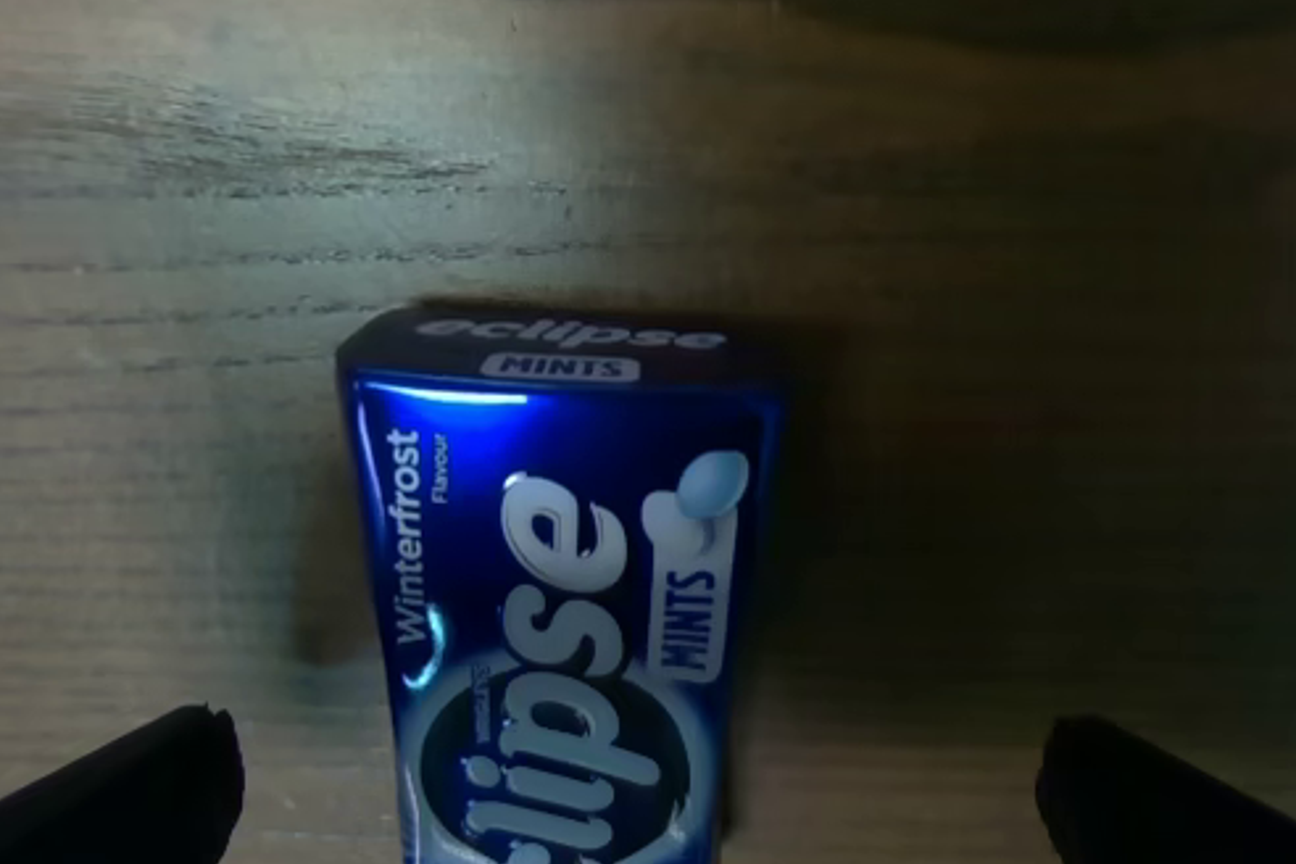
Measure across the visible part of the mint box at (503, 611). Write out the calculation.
Actual size ≈ 3.3 cm
Opposite edges: (375, 611), (741, 611)
Size in the image = 741 − 375 = 366 px
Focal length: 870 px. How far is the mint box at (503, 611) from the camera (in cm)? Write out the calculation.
Depth = focal length × actual size / size in the image = 870 × 3.3 / 366 = 7.8 cm
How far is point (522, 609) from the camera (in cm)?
7.8
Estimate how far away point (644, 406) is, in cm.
7.0
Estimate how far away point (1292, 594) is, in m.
0.10
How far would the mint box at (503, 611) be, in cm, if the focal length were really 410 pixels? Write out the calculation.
Depth = focal length × actual size / size in the image = 410 × 3.3 / 366 = 3.7 cm
